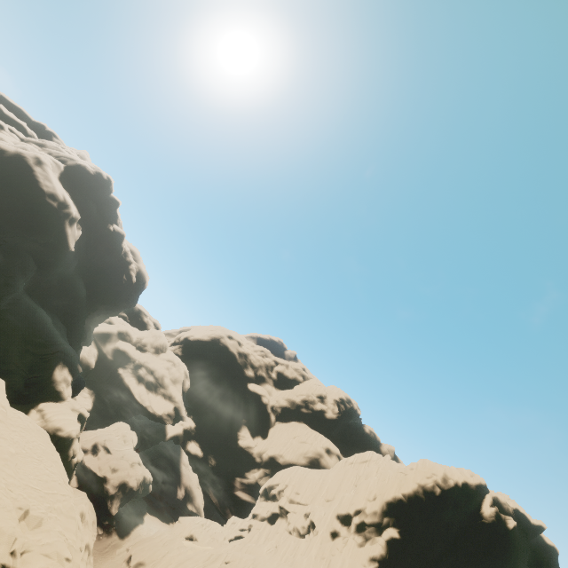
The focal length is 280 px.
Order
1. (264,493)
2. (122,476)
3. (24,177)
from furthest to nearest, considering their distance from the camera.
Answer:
(264,493) → (122,476) → (24,177)

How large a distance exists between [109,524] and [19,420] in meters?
30.5

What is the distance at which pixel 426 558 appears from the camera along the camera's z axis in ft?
119

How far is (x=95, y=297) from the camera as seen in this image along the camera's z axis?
178ft

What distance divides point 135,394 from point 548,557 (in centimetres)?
8345

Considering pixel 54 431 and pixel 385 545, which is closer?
pixel 54 431

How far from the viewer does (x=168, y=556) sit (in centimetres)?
3994

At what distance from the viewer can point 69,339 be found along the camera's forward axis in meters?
50.8

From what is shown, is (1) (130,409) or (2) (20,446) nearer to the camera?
(2) (20,446)

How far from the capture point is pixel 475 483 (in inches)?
1587

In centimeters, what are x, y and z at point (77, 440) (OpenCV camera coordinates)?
(-2622, 1991, 3609)

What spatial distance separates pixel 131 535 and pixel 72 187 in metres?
57.8

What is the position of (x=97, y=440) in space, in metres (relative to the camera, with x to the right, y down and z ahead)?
(-33.65, 28.22, 51.16)

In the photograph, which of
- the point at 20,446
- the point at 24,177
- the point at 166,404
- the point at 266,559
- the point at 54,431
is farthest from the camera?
the point at 166,404

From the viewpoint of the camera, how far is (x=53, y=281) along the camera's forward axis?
44531 mm

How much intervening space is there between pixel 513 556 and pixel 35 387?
64.6 m

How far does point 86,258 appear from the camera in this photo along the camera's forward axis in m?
53.3

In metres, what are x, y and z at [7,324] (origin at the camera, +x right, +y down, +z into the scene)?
(-33.74, 4.93, 34.66)

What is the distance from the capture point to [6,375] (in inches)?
1325

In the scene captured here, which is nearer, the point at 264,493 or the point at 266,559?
the point at 266,559

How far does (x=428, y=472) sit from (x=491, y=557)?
391 inches

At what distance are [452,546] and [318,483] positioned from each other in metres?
26.0

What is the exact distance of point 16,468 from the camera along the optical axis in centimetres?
2100
